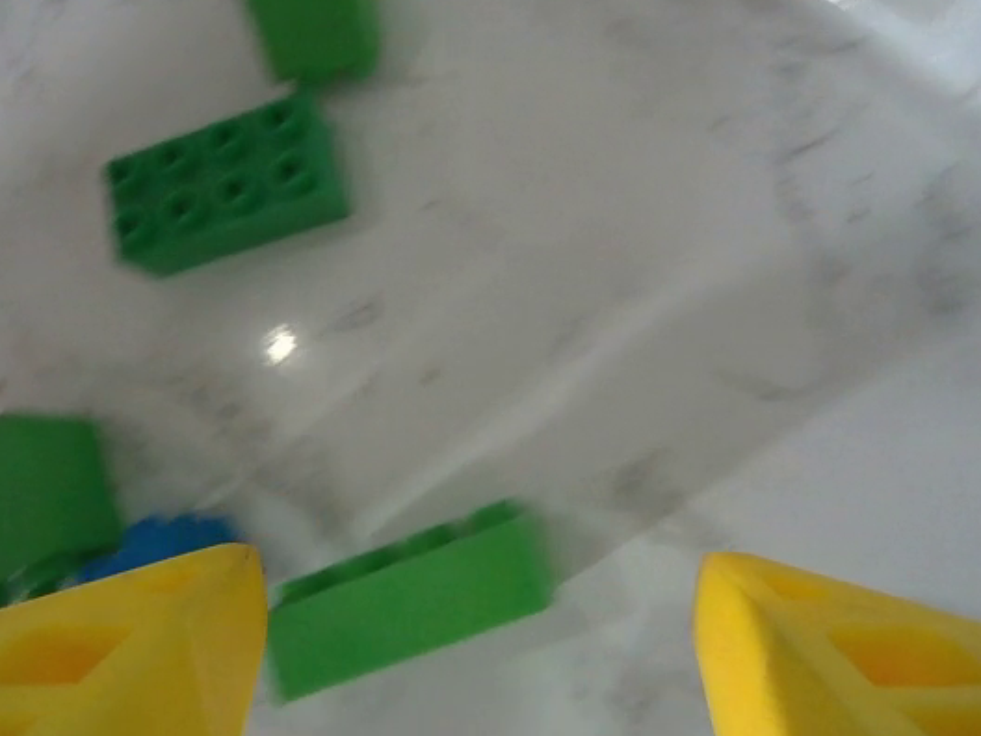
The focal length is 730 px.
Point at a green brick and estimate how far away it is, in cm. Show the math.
Location: (235, 186)
Edge pixels: (112, 224), (331, 152)
Apparent size = √((331 − 112)² + (224 − 152)²) = 231 px
Physical size ≈ 6.3 cm
Depth = focal length × physical size / apparent size = 730 × 6.3 / 231 = 19.9 cm
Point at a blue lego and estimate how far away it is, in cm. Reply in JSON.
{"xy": [155, 539], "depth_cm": 17.0}
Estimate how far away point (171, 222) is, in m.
0.193
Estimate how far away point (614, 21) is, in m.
0.207
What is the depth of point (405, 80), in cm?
21.6
